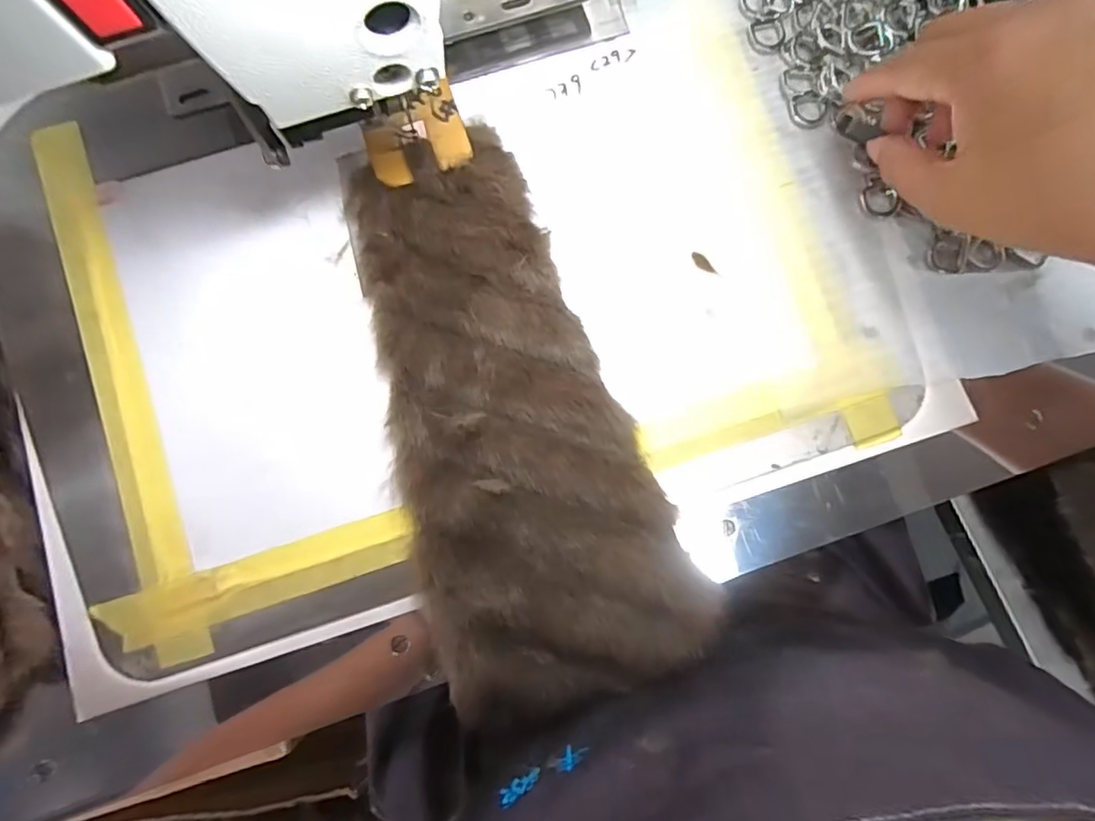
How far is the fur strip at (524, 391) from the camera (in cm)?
25.4
